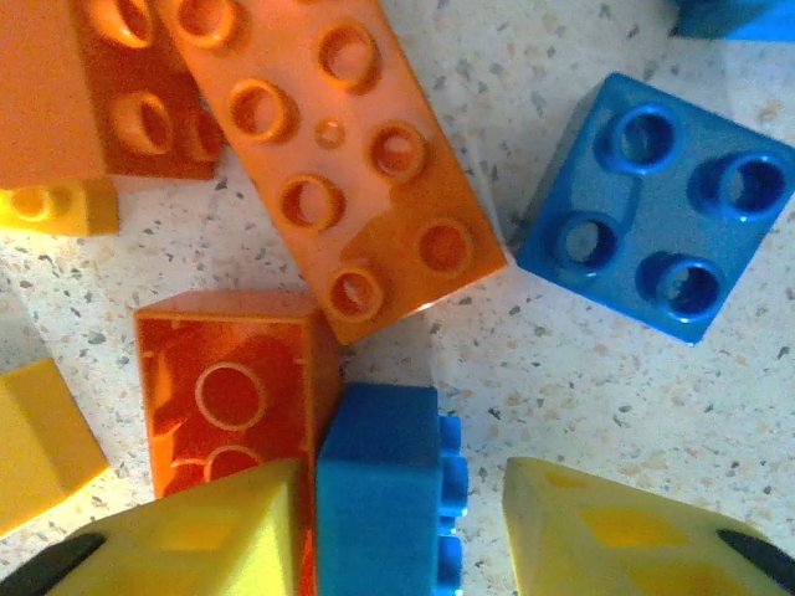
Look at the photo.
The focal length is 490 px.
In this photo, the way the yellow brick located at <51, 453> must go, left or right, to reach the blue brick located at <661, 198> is right.
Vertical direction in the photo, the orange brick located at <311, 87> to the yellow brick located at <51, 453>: down.
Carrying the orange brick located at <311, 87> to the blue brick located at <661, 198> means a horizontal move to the right in the frame.
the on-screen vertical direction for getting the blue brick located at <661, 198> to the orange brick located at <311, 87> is up
